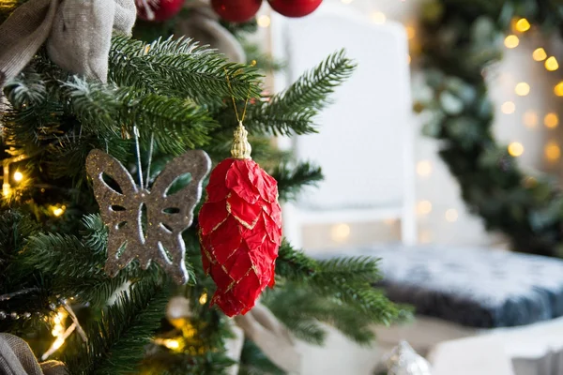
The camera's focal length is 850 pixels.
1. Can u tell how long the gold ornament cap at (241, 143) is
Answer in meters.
0.028 m
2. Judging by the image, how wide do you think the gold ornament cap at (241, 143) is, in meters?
0.013 m
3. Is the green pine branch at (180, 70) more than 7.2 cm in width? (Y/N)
N
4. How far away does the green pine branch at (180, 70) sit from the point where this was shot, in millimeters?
605 mm
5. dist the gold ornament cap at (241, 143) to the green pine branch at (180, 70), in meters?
0.071 m
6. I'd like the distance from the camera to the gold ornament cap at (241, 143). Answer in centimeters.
63.1 cm
